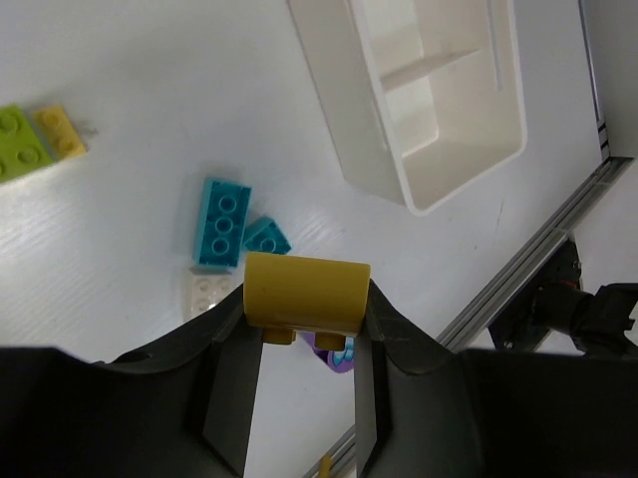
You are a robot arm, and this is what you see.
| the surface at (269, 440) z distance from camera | 37.9 centimetres |
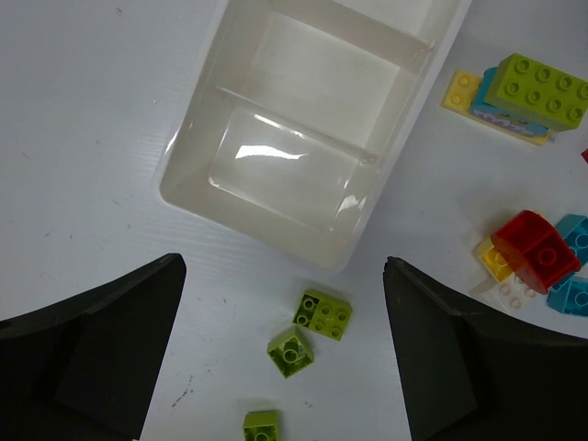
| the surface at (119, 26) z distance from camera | 31.7 centimetres |
